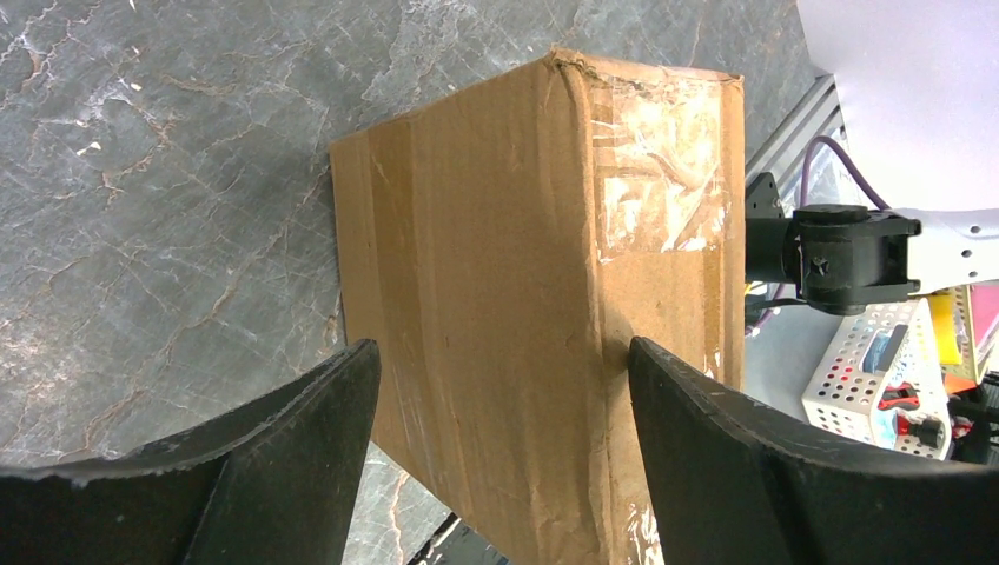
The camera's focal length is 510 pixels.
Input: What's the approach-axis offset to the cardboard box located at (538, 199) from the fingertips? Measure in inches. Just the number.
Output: 0.9
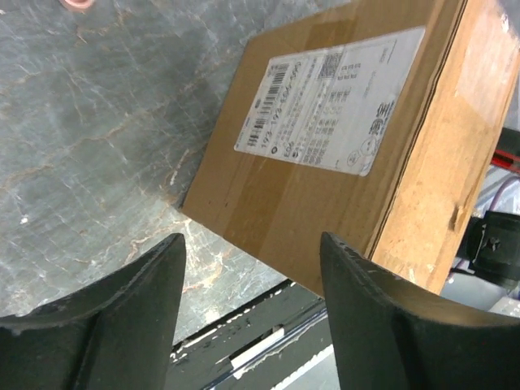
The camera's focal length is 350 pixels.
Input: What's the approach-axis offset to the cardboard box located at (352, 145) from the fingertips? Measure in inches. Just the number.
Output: 1.9
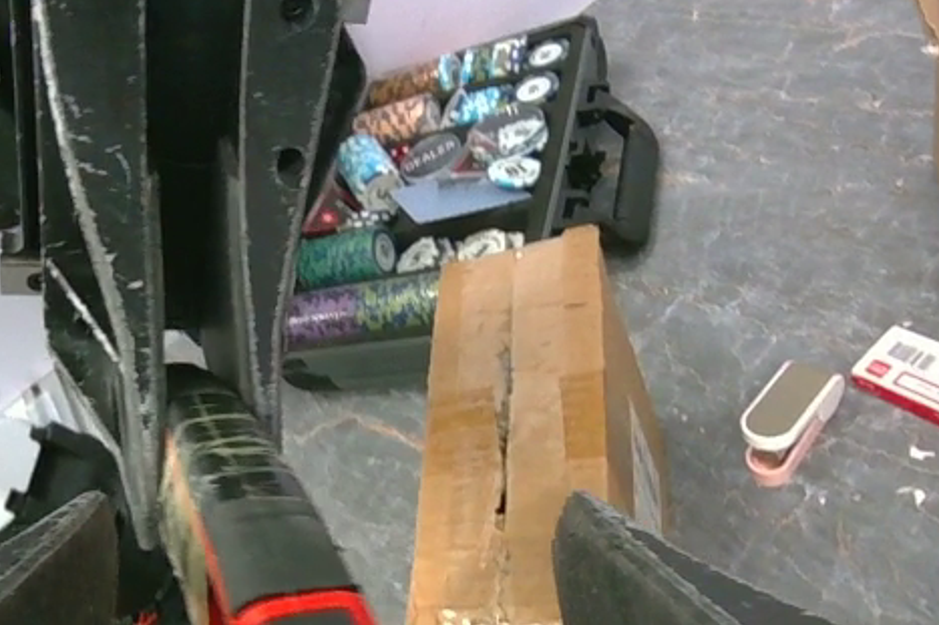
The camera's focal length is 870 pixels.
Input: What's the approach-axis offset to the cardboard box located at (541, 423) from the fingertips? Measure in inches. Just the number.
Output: 5.3
